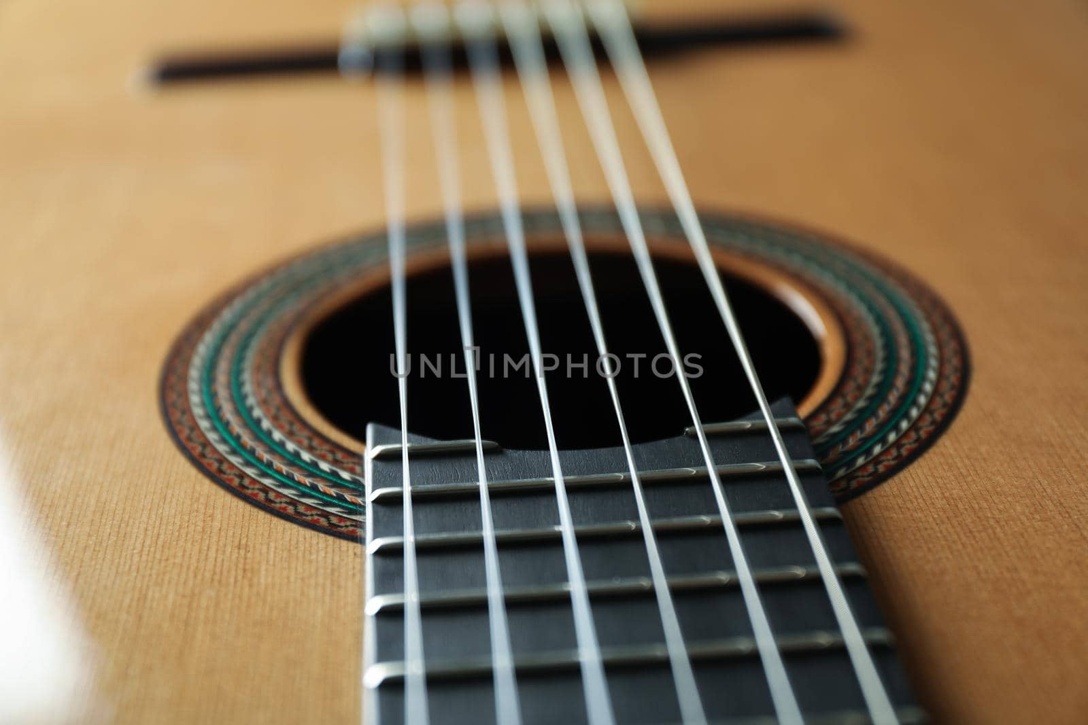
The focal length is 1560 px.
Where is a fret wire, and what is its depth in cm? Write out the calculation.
Position in the image: (638, 653)
Edge pixels: (364, 679), (895, 636)
Size in the image = sqrt((895 - 364)**2 + (679 - 636)**2) = 533 px
Physical size ~ 6.0 cm
Depth = focal length * physical size / size in the image = 1560 * 6.0 / 533 = 17.6 cm
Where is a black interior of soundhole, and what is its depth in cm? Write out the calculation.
Position in the image: (563, 335)
Edge pixels: (302, 365), (815, 344)
Size in the image = sqrt((815 - 302)**2 + (365 - 344)**2) = 513 px
Physical size ~ 8.5 cm
Depth = focal length * physical size / size in the image = 1560 * 8.5 / 513 = 25.8 cm
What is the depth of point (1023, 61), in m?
0.316
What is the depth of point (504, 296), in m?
0.260
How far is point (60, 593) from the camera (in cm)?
19.1
